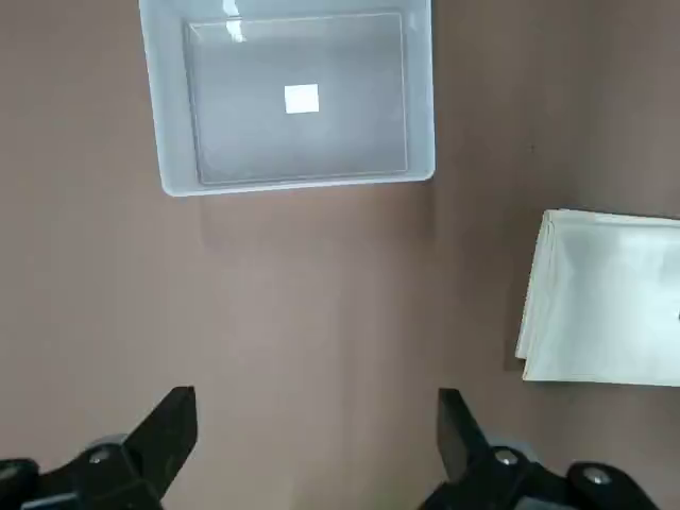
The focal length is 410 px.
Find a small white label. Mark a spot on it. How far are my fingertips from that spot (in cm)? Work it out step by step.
Where the fingertips would meet: at (320, 394), depth ≈ 15.6 cm
Small white label: at (303, 98), depth ≈ 56.5 cm
Ahead = object depth − fingertip depth = 56.5 − 15.6 = 40.9 cm
Right of the fingertips ≈ -4.5 cm
Down from the fingertips ≈ -27.4 cm
Distance = √(ahead² + right² + down²) = √(40.9² + (-4.5)² + (-27.4)²) = 49.4 cm
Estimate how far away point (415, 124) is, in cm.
55.2
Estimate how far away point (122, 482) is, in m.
0.083
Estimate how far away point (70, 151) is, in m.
0.569
